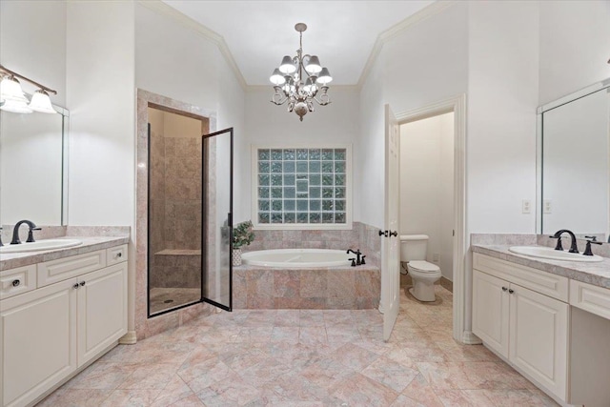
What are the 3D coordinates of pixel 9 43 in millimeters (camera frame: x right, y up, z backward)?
(-2068, 1119, -1935)

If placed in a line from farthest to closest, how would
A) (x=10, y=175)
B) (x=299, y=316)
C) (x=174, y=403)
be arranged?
(x=299, y=316)
(x=10, y=175)
(x=174, y=403)

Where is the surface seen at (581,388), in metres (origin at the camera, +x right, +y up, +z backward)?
(1.50, -1.00, -1.50)

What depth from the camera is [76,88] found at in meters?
2.38

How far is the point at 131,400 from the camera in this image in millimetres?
1660

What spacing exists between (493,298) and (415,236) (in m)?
1.71

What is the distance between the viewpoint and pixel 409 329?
2.63 meters

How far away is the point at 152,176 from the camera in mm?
3883

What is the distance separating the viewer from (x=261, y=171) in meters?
4.37

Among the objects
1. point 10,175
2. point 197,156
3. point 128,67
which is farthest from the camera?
point 197,156

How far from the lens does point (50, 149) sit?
7.38 feet

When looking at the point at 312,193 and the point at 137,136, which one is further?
the point at 312,193

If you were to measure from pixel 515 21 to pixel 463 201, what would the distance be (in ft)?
5.10

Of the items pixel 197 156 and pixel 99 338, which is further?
pixel 197 156

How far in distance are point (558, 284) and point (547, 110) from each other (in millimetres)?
1483

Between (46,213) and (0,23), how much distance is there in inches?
53.1

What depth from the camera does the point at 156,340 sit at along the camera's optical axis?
2.39 m

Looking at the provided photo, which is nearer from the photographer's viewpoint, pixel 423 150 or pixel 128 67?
pixel 128 67

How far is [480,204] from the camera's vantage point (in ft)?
7.70

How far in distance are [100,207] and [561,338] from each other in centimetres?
337

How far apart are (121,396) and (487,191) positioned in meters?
3.04

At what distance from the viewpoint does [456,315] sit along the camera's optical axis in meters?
2.42

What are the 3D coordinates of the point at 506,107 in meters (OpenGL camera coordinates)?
(1.70, 0.81, -2.34)
